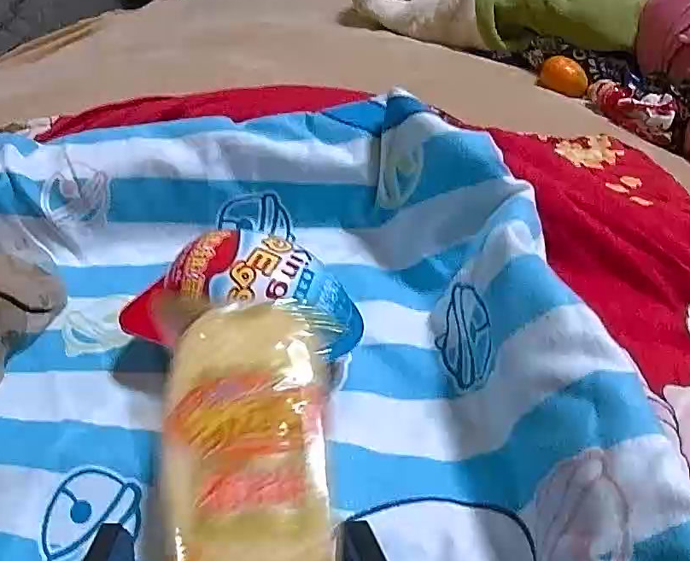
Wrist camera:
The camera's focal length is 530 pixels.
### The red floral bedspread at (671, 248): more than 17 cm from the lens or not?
yes

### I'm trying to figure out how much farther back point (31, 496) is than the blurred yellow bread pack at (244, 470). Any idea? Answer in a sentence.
Subtracting the depth of the blurred yellow bread pack at (244, 470) from that of point (31, 496) gives 2.4 cm.

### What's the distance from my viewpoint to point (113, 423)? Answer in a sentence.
In camera coordinates, point (113, 423) has a depth of 15.8 cm.

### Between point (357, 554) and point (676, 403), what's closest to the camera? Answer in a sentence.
In this photo, of point (357, 554) and point (676, 403), the one closer to the camera is point (357, 554).

